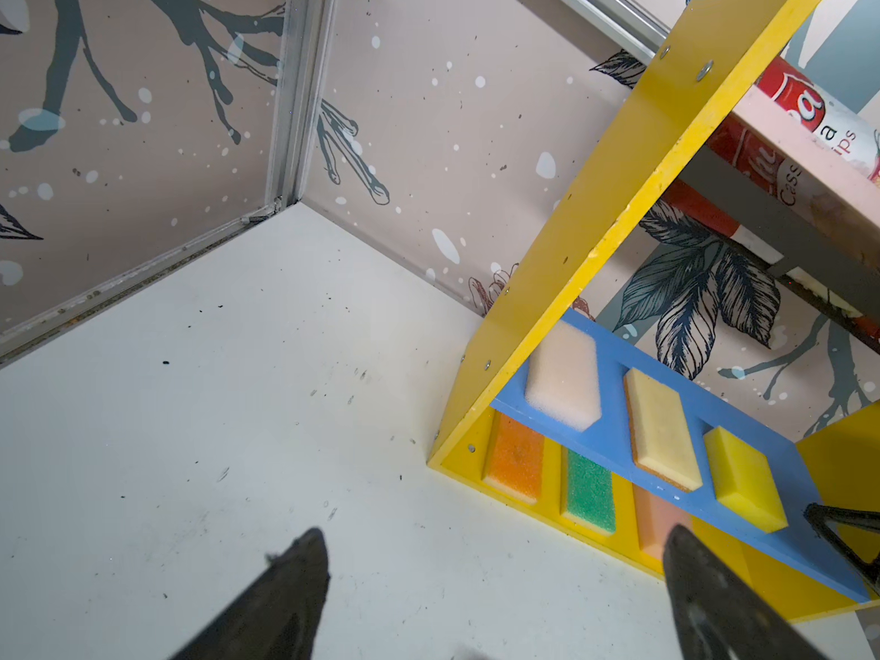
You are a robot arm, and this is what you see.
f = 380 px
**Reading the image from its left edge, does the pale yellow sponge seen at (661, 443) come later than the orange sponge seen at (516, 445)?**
Yes.

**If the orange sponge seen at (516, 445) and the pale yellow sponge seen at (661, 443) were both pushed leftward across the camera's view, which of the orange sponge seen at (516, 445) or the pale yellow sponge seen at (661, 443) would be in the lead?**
The orange sponge.

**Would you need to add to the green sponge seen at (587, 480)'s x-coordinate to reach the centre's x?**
No.

